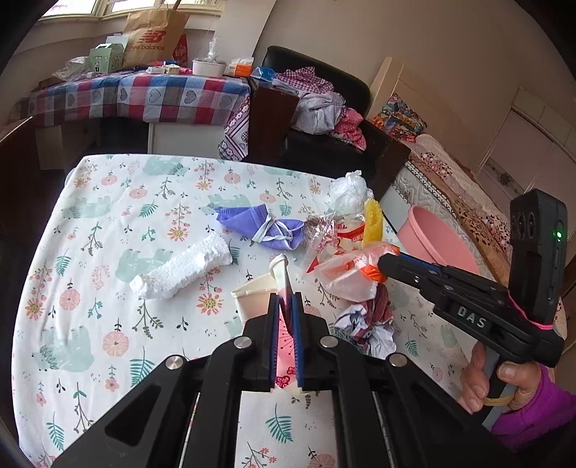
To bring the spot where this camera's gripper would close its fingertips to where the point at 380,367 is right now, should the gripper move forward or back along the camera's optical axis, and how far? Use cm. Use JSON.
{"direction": "back", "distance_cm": 6.0}

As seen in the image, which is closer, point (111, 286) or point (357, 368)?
point (357, 368)

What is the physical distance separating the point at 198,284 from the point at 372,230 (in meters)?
0.180

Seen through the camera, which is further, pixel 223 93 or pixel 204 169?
pixel 223 93

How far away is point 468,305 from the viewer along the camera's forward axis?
0.095 m

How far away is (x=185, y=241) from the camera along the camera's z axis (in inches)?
8.15

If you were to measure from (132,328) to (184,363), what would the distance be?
107mm

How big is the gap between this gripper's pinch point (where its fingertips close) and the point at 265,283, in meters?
0.018

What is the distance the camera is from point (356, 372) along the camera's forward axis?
63 mm

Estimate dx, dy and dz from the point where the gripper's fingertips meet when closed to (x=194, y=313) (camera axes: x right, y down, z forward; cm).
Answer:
(-7.5, 2.1, 3.3)

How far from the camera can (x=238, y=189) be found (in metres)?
0.293

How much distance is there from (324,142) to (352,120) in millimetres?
286

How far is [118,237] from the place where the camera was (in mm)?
177

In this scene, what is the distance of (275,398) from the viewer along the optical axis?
0.138 m

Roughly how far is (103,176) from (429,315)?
489 millimetres

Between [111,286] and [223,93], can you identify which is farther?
[223,93]

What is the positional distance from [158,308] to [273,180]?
0.250 metres

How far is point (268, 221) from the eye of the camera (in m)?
0.233

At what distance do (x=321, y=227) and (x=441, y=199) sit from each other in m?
1.066

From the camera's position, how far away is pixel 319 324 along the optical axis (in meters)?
0.097

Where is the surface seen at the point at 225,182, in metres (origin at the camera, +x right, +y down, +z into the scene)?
(-0.085, -0.087, 0.293)

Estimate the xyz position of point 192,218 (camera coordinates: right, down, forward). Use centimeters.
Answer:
(-10.5, -2.9, 23.0)

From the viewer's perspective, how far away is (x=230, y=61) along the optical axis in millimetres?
943

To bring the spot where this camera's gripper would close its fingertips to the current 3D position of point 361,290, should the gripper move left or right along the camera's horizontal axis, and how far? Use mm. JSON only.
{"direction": "right", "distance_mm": 67}

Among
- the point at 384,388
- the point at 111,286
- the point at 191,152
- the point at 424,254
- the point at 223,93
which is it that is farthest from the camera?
the point at 191,152

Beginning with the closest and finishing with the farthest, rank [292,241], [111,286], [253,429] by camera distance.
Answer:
[253,429] < [111,286] < [292,241]

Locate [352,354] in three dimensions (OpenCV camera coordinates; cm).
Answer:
(2.4, 4.0, 7.2)
